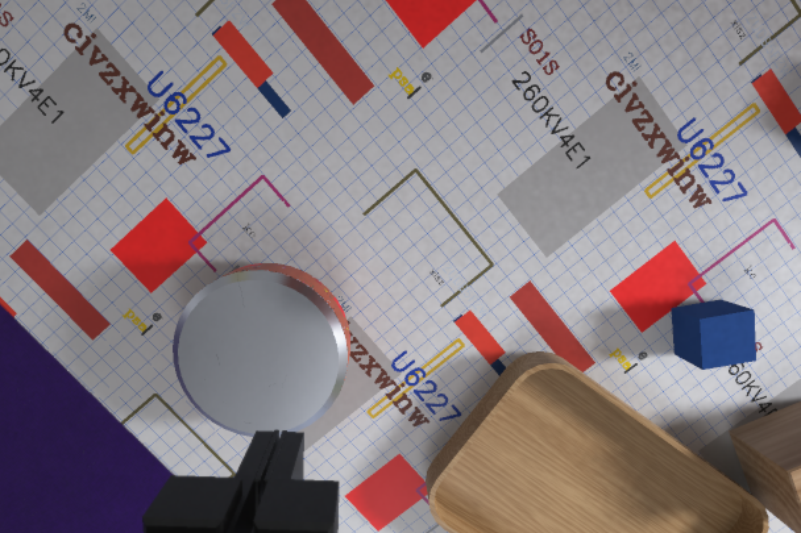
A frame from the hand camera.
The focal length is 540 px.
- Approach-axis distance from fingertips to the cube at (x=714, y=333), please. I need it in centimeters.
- 12.4 cm
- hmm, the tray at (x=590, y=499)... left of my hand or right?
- right
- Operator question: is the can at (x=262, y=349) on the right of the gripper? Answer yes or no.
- no
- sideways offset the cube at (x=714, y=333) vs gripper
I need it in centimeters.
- right: 19.1 cm
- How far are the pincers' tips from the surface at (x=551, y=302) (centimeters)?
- 19.2 cm
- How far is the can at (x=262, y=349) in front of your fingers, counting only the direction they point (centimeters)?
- 11.6 cm
